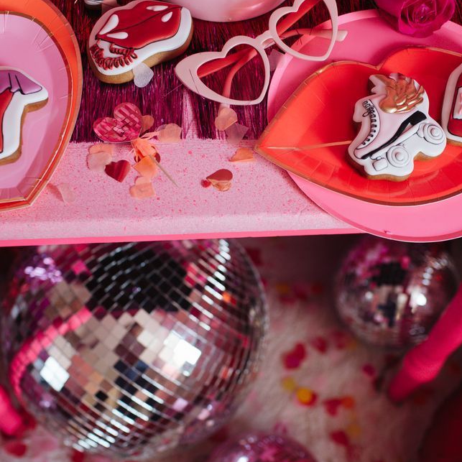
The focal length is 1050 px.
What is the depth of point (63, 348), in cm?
105.3
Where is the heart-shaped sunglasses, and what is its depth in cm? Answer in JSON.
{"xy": [262, 42], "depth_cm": 93.0}
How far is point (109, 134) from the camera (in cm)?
89.2
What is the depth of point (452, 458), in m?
1.178
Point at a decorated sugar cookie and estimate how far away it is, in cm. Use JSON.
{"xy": [394, 128], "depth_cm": 88.7}
